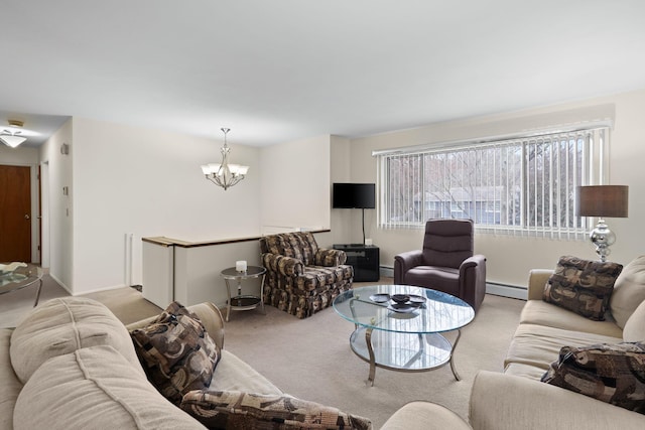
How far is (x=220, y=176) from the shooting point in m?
5.73

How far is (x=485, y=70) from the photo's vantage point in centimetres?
278

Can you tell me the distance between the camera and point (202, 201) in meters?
5.49

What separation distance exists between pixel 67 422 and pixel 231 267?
3.22 meters

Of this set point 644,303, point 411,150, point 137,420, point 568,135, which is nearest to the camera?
point 137,420

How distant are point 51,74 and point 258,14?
221 cm

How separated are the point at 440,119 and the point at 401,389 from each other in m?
3.54

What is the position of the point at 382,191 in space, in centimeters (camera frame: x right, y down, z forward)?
(101, -39, 526)

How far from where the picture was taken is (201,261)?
3.47 m

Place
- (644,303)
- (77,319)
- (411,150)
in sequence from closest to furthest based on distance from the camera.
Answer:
(77,319)
(644,303)
(411,150)

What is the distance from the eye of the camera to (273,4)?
74.0 inches

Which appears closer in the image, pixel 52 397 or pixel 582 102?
pixel 52 397

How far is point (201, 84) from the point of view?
3.06 meters

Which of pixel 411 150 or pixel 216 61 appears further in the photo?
pixel 411 150

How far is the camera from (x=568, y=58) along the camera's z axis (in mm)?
2572

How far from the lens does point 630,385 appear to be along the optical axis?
0.99 m

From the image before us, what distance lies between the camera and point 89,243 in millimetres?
4223

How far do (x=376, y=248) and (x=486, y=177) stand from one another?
1.83 m

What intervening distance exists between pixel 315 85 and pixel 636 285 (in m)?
2.95

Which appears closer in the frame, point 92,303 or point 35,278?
point 92,303

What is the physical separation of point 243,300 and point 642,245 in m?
4.36

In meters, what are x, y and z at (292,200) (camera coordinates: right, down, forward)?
(-0.55, -0.26, 5.79)

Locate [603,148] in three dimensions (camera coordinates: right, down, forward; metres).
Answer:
(3.11, -0.74, 3.45)
